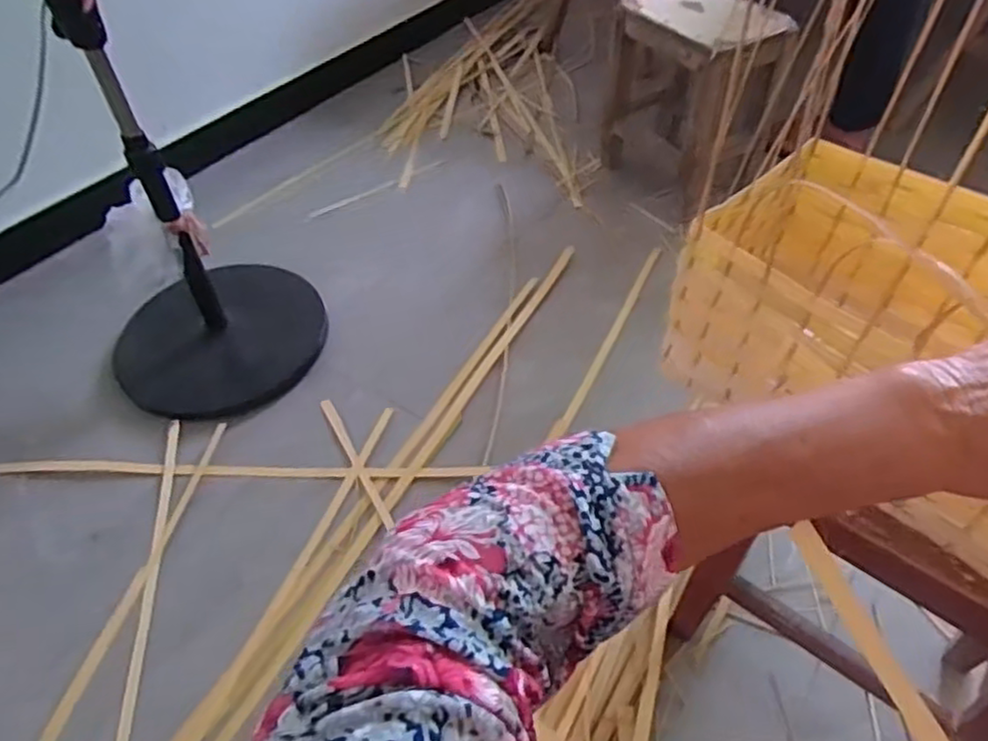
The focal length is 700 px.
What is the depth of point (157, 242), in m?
1.094
